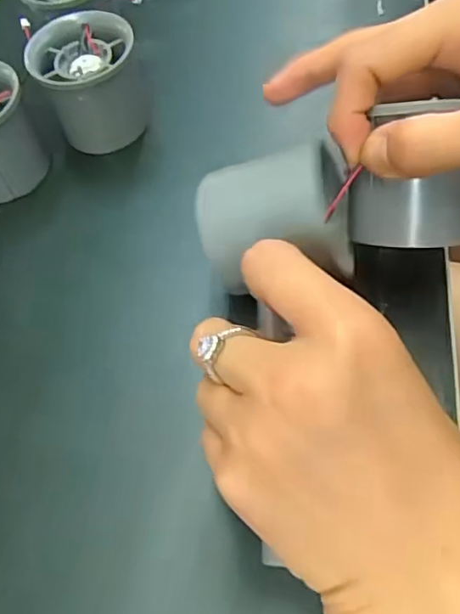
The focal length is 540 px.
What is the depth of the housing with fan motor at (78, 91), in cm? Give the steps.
Edges: (87, 10), (87, 154)
Actual span ≈ 7.9 cm
Span in the image = 154 - 10 = 144 px
Depth = focal length * actual span / span in the image = 540 * 7.9 / 144 = 29.6 cm
